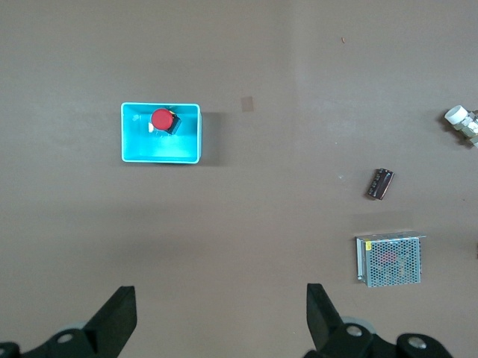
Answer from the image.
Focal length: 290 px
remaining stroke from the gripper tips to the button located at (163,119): 37 centimeters
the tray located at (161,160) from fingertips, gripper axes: left 14 centimeters / up 7 centimeters / forward 39 centimeters
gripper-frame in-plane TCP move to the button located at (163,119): left 13 centimeters / up 14 centimeters
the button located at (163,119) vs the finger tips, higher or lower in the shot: higher
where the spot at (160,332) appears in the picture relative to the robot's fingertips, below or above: below
